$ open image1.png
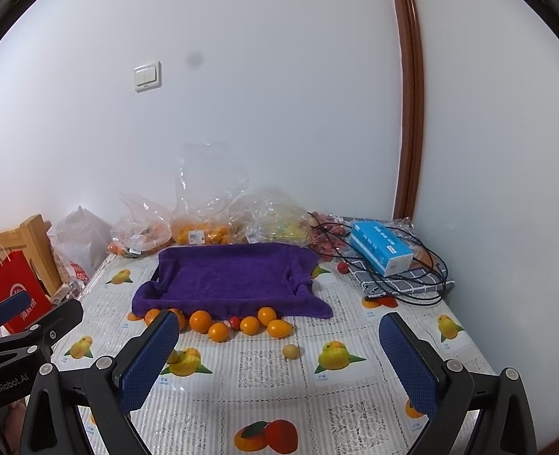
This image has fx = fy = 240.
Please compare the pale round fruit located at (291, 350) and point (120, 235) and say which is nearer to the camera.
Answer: It looks like the pale round fruit located at (291, 350) is nearer.
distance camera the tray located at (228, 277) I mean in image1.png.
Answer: The tray located at (228, 277) sits about 522 mm away.
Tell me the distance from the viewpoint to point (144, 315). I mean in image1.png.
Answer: Depth: 403 mm.
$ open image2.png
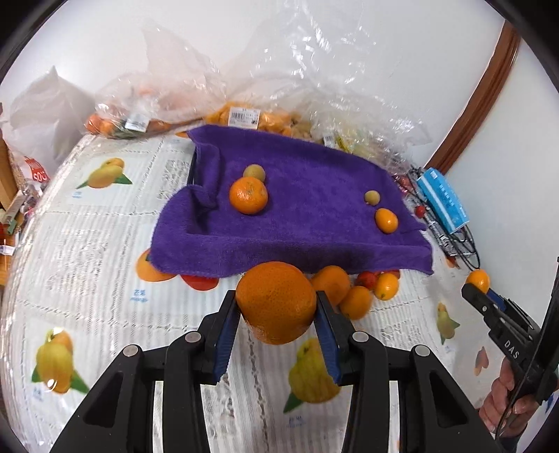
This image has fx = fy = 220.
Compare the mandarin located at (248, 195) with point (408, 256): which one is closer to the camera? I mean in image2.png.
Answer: Should be the mandarin located at (248, 195).
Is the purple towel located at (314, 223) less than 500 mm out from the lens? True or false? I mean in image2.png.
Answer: true
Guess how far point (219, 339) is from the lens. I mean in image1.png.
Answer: 360 mm from the camera.
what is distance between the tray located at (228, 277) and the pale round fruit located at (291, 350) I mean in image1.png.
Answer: It comes to 239 mm.
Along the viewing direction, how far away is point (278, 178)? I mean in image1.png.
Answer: About 712 mm.
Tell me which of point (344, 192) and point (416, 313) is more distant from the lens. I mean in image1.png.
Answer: That would be point (344, 192).
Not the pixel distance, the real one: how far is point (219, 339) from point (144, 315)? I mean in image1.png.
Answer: My estimate is 177 mm.
